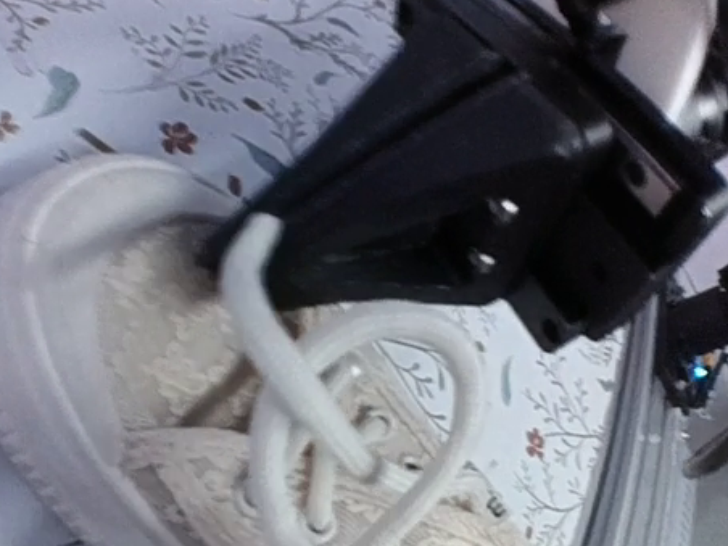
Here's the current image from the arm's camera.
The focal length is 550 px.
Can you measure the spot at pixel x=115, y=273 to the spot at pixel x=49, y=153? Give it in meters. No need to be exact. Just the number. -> 0.08
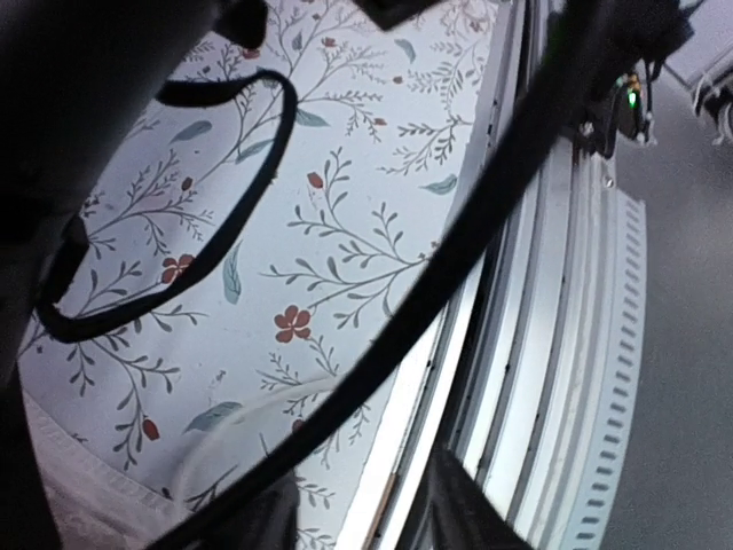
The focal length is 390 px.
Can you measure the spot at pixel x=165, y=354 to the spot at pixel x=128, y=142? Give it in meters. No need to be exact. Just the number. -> 0.12
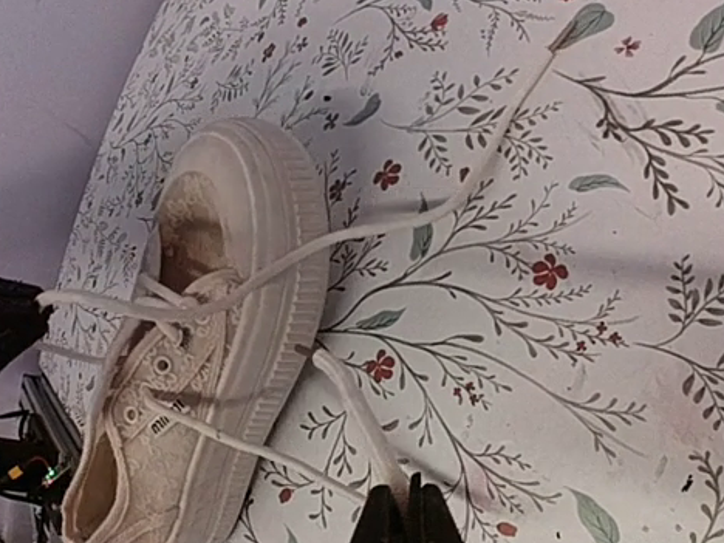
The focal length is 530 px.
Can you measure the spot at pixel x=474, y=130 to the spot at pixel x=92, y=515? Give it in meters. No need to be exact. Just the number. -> 0.28
